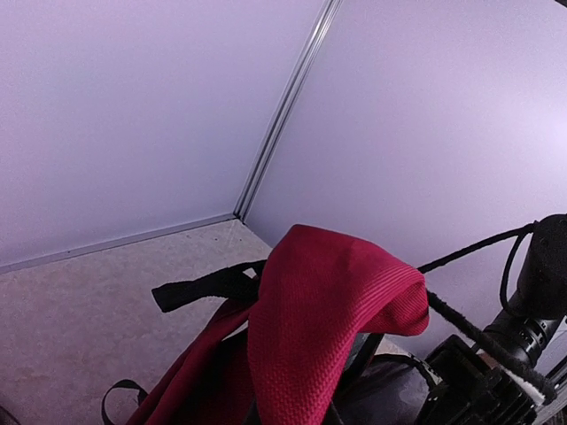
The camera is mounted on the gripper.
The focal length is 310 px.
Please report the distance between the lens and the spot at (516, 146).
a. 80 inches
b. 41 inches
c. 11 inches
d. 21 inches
d
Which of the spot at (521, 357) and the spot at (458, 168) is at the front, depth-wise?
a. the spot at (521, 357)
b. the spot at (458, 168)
a
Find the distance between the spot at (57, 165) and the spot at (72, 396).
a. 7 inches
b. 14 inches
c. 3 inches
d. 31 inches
b
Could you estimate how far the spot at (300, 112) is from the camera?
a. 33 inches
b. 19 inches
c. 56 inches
a
